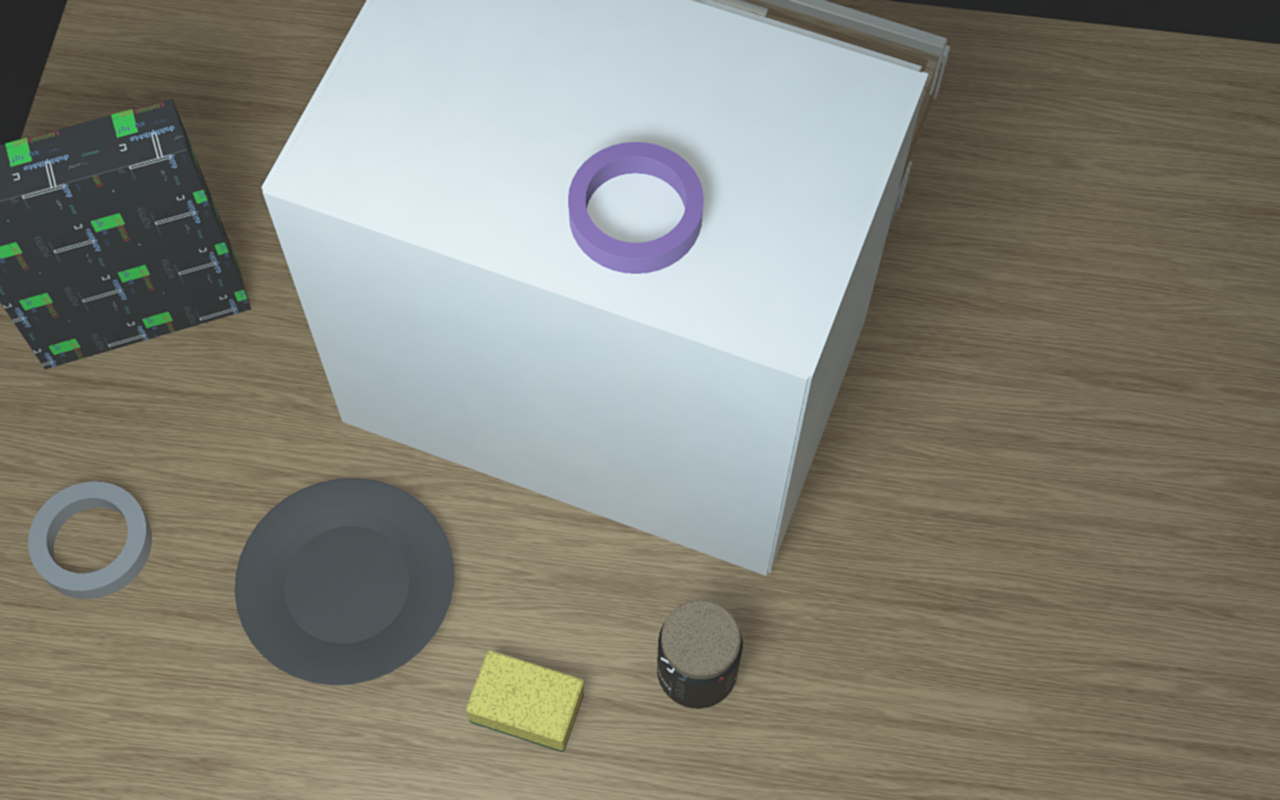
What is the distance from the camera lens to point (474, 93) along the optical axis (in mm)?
1402

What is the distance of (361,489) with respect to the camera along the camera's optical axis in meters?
1.70

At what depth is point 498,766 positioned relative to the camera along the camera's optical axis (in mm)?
1597

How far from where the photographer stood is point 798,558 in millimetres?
1685

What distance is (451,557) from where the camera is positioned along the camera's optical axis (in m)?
1.66

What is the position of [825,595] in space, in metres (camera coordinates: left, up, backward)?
(-0.175, -0.184, -1.669)

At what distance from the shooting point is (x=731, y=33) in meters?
1.43

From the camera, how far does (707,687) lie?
1.55 metres

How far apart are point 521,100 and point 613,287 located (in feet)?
0.60

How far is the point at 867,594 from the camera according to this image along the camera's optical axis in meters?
1.67

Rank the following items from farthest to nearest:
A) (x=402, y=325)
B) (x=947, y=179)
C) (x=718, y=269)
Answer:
1. (x=947, y=179)
2. (x=402, y=325)
3. (x=718, y=269)

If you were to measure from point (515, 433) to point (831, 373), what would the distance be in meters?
0.29

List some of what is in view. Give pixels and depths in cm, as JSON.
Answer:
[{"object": "jar", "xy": [699, 654], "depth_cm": 153.7}, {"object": "plate", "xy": [344, 581], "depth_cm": 166.8}]

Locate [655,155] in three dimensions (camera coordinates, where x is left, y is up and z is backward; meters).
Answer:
(-0.012, 0.186, -1.350)

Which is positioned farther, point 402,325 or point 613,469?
point 613,469

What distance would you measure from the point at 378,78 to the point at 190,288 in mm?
418

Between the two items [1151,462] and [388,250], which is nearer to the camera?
[388,250]

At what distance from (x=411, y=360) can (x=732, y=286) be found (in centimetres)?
34.7
